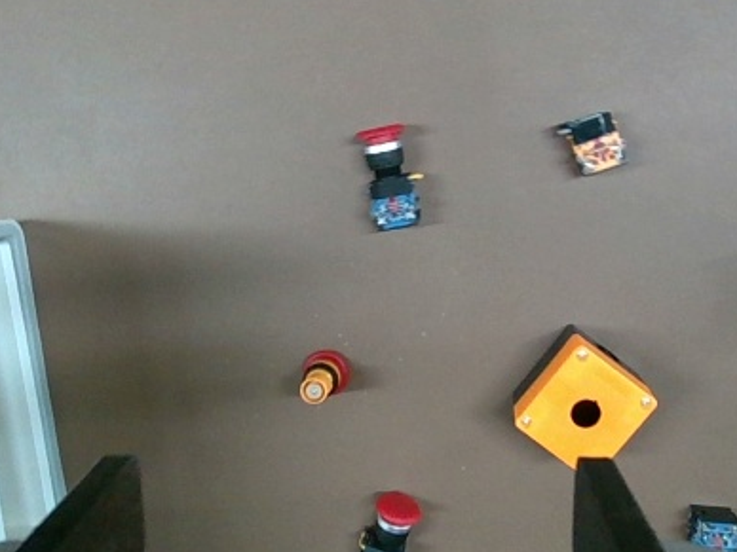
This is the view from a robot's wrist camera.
**Question:** distance from camera to the red-capped push button near [386, 543]?
**Answer:** approximately 61.6 centimetres

**Question:** Find the depth of the spot at pixel [703, 173].
**Answer:** approximately 54.1 centimetres

**Question:** Would you say the spot at pixel [88, 342] lies more than 30 centimetres from where the camera is? True or false?
**Answer:** true

**Question:** From where the camera is, is the spot at pixel [705, 86] the more distant one compared to the spot at pixel [97, 528]? True or false?
**Answer:** true

**Question:** I'd like the distance from the camera to the spot at pixel [367, 145].
**Answer:** approximately 55.3 centimetres

**Question:** Please report the distance between the lens and the spot at pixel [82, 456].
**Answer:** approximately 66.5 centimetres

